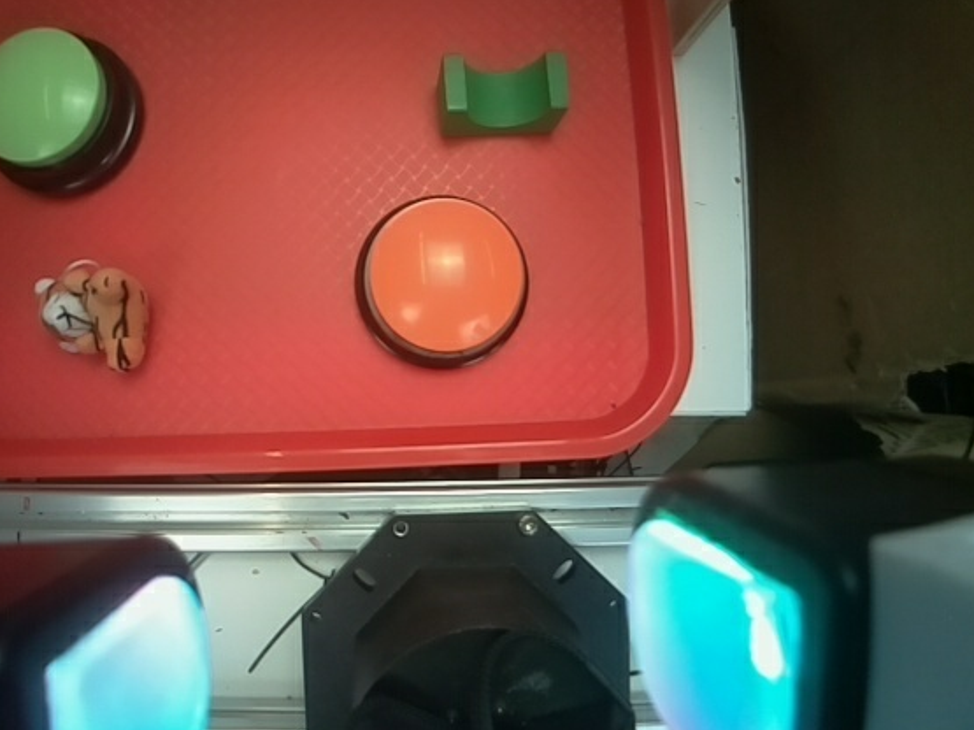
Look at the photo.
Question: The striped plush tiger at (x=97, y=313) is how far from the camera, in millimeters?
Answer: The distance from the camera to the striped plush tiger at (x=97, y=313) is 298 mm.

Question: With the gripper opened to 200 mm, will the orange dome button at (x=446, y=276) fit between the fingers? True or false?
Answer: true

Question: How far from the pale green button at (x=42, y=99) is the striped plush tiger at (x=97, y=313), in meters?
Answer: The segment joining the striped plush tiger at (x=97, y=313) and the pale green button at (x=42, y=99) has a length of 0.112 m.

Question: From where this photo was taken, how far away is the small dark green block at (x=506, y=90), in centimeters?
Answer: The depth of the small dark green block at (x=506, y=90) is 30.9 cm.

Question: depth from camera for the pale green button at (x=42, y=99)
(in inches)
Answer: Measured from the camera, the pale green button at (x=42, y=99) is 10.9 in away.

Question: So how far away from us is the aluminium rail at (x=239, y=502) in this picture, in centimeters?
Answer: The range from the camera to the aluminium rail at (x=239, y=502) is 31.6 cm.

